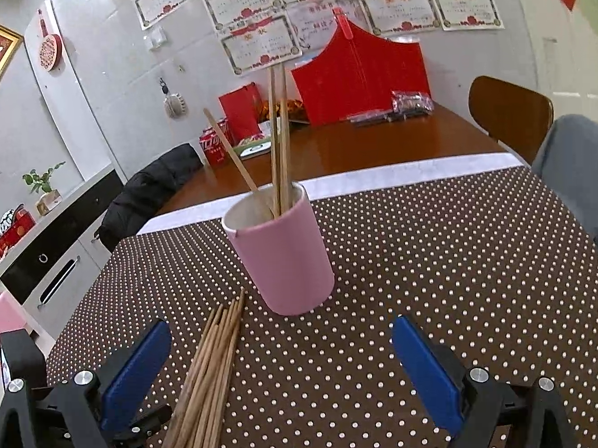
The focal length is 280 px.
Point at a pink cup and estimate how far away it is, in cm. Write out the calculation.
Position in the image: (284, 256)
Opposite edges: (244, 265), (321, 237)
Span in pixels = sqrt((321 - 244)**2 + (265 - 237)**2) = 82 px
Actual span ~ 7.4 cm
Depth = focal length * actual span / span in pixels = 280 * 7.4 / 82 = 25.3 cm
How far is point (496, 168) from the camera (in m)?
0.33
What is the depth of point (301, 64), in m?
0.72
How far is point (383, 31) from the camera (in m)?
0.72
